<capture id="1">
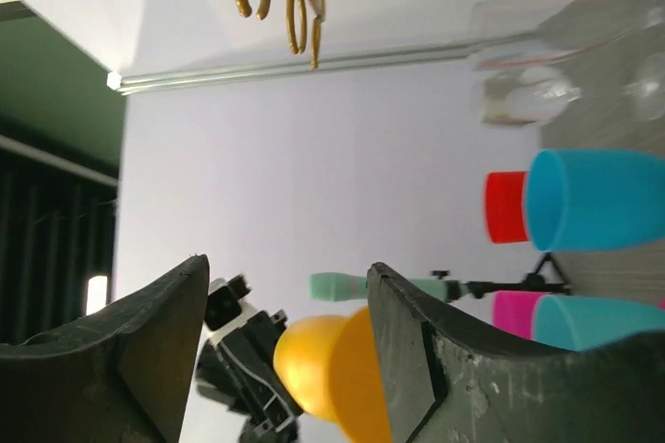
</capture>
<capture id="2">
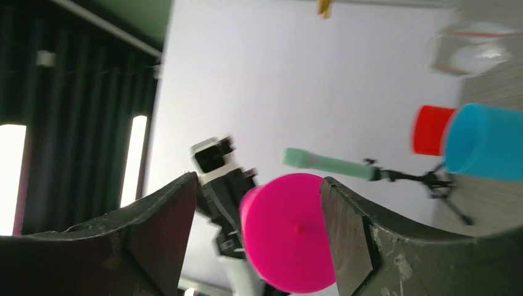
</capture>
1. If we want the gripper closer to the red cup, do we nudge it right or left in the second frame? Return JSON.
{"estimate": "right"}
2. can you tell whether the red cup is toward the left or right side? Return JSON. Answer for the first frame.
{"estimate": "right"}
